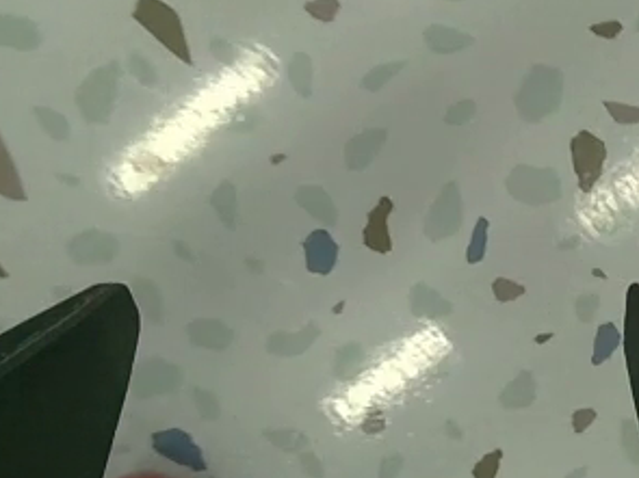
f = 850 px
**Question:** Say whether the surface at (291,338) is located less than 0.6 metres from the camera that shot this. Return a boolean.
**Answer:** True

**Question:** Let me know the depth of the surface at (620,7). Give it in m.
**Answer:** Approximately 0.260 metres.

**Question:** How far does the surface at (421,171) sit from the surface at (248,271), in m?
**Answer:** Approximately 0.069 metres.

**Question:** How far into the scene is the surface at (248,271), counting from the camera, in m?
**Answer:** Approximately 0.297 metres.

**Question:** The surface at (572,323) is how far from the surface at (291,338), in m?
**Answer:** Approximately 0.098 metres.

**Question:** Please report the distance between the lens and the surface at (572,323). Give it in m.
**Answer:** Approximately 0.289 metres.

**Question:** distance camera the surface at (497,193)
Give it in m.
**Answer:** Approximately 0.280 metres.

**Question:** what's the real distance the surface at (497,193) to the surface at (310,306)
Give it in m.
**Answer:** Approximately 0.075 metres.

